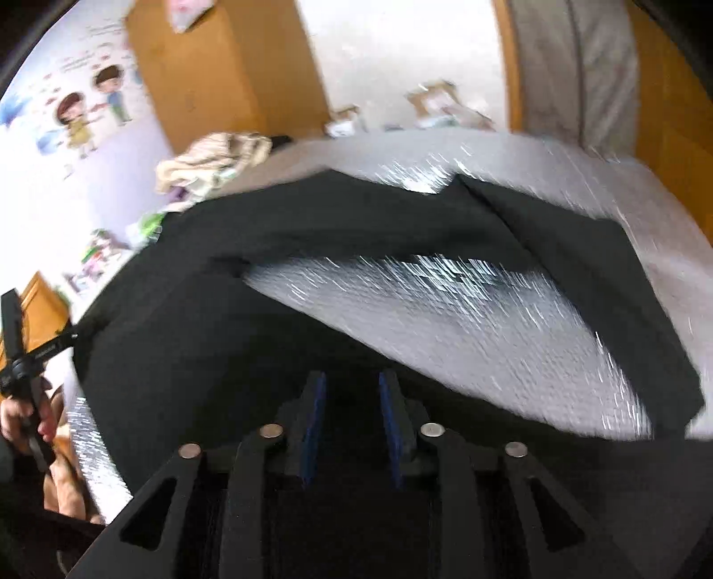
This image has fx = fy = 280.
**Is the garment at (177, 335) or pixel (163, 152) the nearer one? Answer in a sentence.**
In the depth comparison of the garment at (177, 335) and pixel (163, 152), the closer one is the garment at (177, 335).

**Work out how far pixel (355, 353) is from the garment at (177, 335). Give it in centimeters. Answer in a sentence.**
Between pixel (355, 353) and the garment at (177, 335), the distance is 13.0 centimeters.

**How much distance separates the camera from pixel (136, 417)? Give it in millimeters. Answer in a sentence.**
Along the camera's viewing axis, pixel (136, 417) is 124 millimeters out.

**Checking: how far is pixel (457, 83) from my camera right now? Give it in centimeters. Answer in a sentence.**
The distance between the lens and pixel (457, 83) is 88.4 centimeters.

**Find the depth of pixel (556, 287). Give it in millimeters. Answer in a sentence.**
Pixel (556, 287) is at a depth of 140 millimeters.

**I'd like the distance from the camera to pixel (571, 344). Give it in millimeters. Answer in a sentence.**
Seen from the camera, pixel (571, 344) lies at a depth of 115 millimeters.

